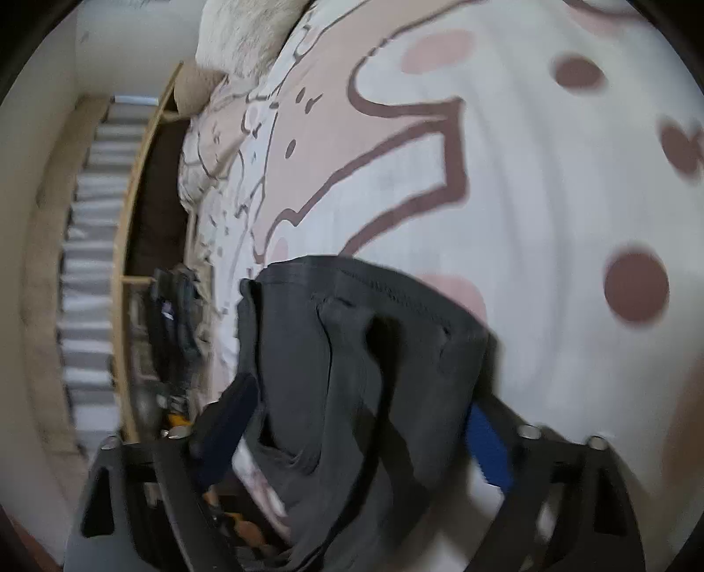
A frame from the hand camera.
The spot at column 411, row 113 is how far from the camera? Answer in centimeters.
12.9
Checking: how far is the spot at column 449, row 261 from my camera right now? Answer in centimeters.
11.0
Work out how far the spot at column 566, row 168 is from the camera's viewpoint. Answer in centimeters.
6.6
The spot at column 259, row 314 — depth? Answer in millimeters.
263
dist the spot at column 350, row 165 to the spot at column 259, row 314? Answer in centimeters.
16.8
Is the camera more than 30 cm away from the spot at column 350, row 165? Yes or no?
No
